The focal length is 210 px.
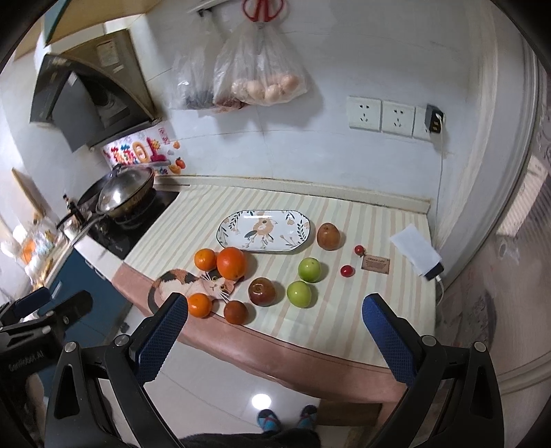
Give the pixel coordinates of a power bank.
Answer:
(416, 251)

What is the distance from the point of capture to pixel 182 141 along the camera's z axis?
75.5 cm

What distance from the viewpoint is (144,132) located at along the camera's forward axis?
782 millimetres

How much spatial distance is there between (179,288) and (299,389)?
1.359 ft

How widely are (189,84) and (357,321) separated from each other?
0.712 meters

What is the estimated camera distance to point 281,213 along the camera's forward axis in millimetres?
655

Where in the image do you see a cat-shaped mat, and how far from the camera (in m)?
(179, 284), 0.560 m

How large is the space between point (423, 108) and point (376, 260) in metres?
0.419

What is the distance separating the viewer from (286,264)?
552mm

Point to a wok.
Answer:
(126, 193)

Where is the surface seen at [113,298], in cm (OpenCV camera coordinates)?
(-121.7, 48.7, 122.4)

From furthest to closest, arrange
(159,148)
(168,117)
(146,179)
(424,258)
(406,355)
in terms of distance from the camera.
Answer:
(159,148) → (146,179) → (168,117) → (424,258) → (406,355)

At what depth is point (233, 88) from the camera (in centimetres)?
43.7

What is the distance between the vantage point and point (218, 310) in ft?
1.607

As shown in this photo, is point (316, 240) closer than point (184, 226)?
Yes

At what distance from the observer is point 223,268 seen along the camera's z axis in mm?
511

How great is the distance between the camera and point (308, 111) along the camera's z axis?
0.514 m

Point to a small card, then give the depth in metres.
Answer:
(376, 265), 0.499 metres

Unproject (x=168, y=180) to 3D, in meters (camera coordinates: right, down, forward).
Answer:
(-0.537, -0.271, 0.965)

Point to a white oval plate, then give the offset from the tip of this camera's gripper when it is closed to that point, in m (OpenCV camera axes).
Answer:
(237,237), offset (-0.112, -0.027, 0.507)

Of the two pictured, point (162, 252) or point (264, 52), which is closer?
point (264, 52)

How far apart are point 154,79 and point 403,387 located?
1.166m
